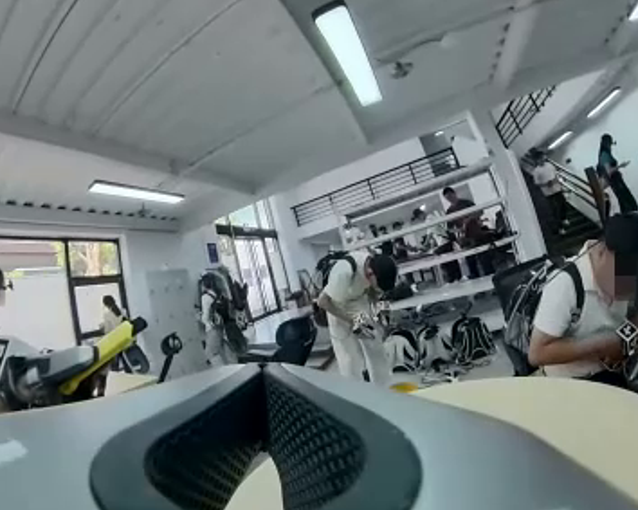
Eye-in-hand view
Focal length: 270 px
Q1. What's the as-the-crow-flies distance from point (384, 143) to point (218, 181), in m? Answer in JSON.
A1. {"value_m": 2.351}

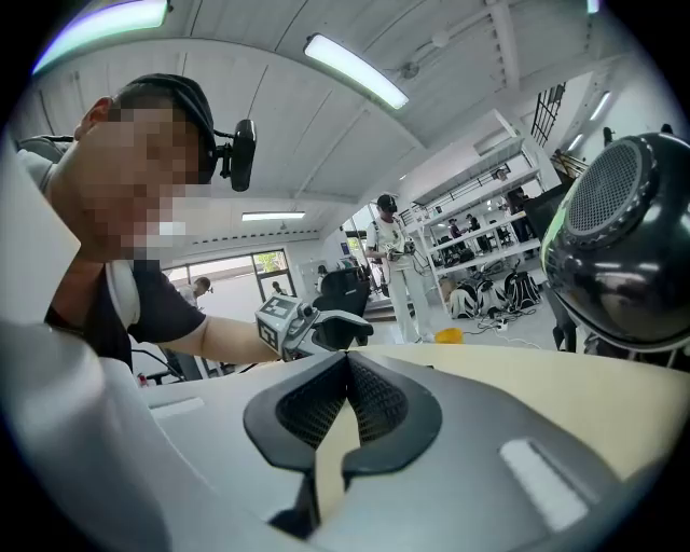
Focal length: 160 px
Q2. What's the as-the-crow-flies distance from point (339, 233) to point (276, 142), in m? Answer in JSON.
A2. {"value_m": 3.648}

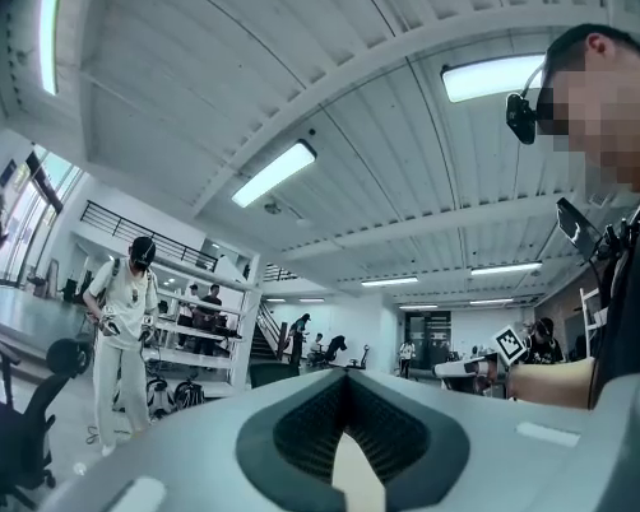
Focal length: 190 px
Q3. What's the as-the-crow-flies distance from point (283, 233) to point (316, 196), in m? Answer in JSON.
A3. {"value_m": 1.252}

